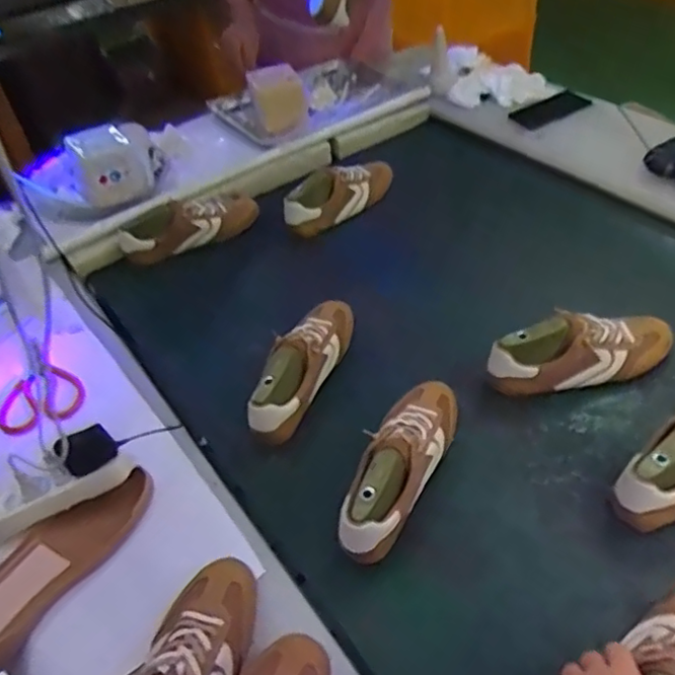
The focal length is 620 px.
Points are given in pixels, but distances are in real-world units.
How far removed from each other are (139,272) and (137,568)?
65.1 cm

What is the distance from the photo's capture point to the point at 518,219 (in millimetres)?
1093

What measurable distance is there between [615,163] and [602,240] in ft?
0.621

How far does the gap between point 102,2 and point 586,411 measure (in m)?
2.359

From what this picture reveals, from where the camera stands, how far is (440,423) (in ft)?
2.538

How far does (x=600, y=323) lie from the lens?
828mm

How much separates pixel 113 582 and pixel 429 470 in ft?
1.255

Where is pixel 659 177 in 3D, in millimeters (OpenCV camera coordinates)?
(560, -278, 1082)

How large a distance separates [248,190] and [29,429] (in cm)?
64.8

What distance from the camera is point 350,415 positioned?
86.4 cm

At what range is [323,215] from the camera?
1153 mm

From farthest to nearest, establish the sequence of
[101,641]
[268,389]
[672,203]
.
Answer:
1. [672,203]
2. [268,389]
3. [101,641]

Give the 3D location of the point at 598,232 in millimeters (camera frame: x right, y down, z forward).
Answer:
(439, -177, 1046)

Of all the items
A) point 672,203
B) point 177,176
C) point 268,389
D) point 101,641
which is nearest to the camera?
point 101,641

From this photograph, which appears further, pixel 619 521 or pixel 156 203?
pixel 156 203

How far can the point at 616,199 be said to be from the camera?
1.090 m

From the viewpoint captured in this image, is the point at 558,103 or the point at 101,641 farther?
the point at 558,103

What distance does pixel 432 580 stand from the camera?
2.190 ft

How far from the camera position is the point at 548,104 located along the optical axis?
1.371 meters

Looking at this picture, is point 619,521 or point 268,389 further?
point 268,389

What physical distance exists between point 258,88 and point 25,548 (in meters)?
0.987

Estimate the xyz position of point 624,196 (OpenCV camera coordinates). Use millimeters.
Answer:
(502, -247, 1087)

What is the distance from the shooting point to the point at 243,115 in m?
1.448
